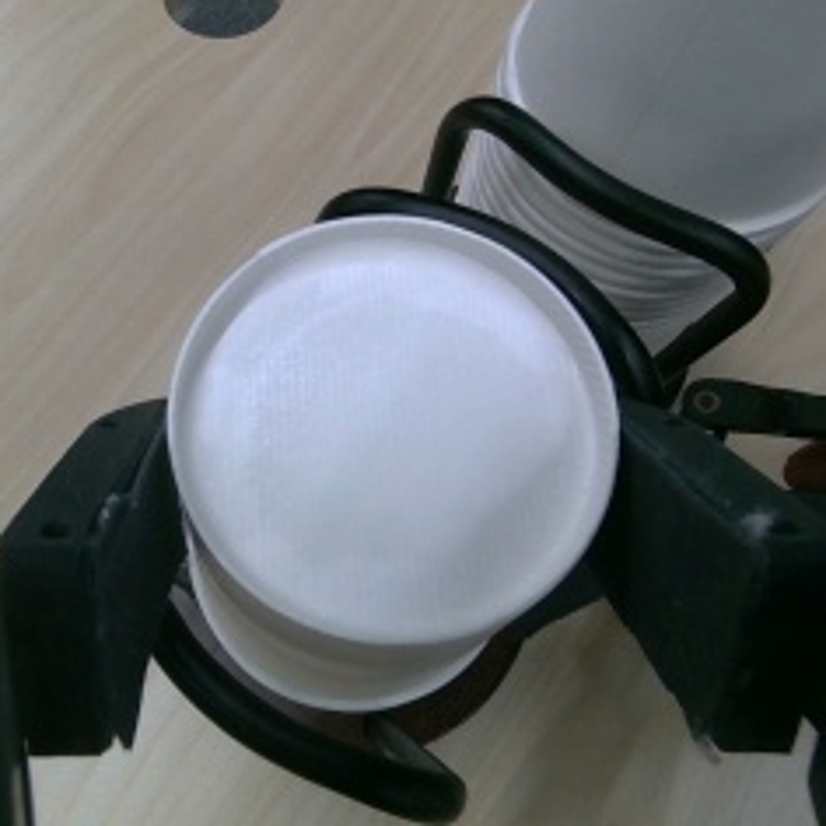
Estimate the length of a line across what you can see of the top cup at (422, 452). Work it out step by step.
Actual size ≈ 5.0 cm
Opposite edges: (181, 498), (618, 415)
Size in the image = sqrt((618 - 181)^2 + (498 - 415)^2) = 445 px
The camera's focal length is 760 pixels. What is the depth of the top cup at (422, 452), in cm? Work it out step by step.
Distance = focal length * actual size / size in the image = 760 * 5.0 / 445 = 8.5 cm
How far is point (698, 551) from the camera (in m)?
0.076
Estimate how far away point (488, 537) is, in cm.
8.3
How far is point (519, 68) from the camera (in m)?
0.156
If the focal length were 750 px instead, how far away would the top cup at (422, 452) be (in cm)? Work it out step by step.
Distance = focal length * actual size / size in the image = 750 * 5.0 / 445 = 8.4 cm
